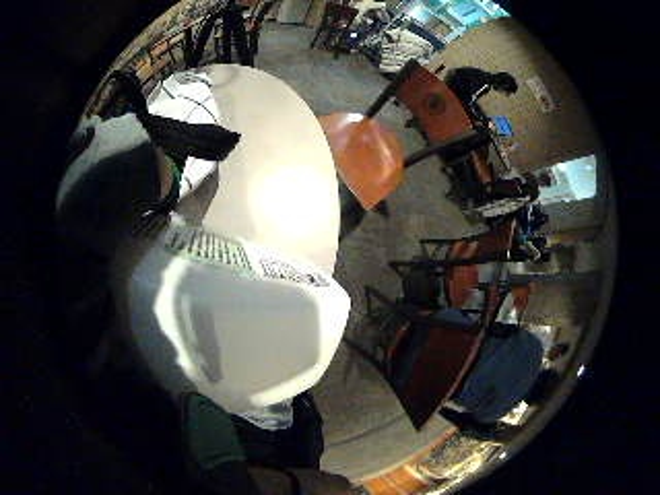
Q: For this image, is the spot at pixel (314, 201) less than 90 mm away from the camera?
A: no
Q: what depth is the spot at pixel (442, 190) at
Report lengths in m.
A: Around 1.793 m.
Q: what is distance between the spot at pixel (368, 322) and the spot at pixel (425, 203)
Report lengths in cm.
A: About 139.9 cm.
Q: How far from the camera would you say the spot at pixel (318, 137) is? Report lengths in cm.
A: Maybe 23.1 cm.
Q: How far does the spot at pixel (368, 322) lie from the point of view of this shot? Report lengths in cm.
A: I'd say 118.5 cm.
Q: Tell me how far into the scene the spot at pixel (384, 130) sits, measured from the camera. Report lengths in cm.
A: 71.6 cm from the camera.
